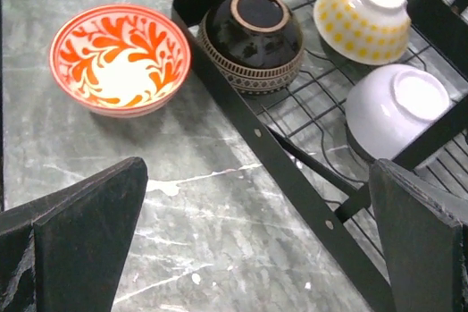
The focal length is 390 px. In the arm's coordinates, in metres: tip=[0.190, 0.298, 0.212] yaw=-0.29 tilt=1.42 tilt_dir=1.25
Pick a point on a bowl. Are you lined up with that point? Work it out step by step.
Bowl: pixel (119, 50)
Going straight down, the gripper lands at: (209, 267)
Gap right in the picture ≈ -0.107 m
Gap up in the picture ≈ 0.192 m
Picture right, in the arm's axes = (cos(yaw), sin(yaw)) = (cos(-0.29), sin(-0.29)) = (0.958, -0.286)
Picture up, in the arm's axes = (-sin(yaw), cos(yaw)) = (0.286, 0.958)
Move = gap right × picture right + gap up × picture up = -0.107 × (0.958, -0.286) + 0.192 × (0.286, 0.958) = (-0.048, 0.215) m
Goal = tip + move = (0.190, 0.298) + (-0.048, 0.215) = (0.142, 0.513) m
Length of the move = √((-0.048)² + 0.215²) = 0.220 m
Lined up (within 0.02 m)? 0.220 ≥ 0.02, so no
